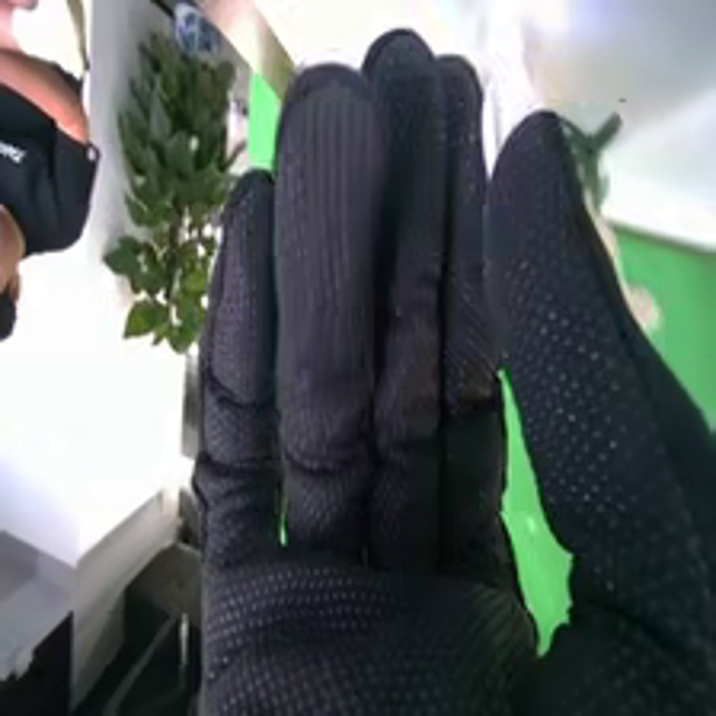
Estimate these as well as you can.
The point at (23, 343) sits 2.34 m from the camera.
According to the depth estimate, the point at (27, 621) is 2.41 m from the camera.
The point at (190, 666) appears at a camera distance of 2.57 m.
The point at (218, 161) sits 2.70 m from the camera.
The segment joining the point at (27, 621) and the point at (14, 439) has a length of 0.70 m.
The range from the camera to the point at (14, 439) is 2.45 m.
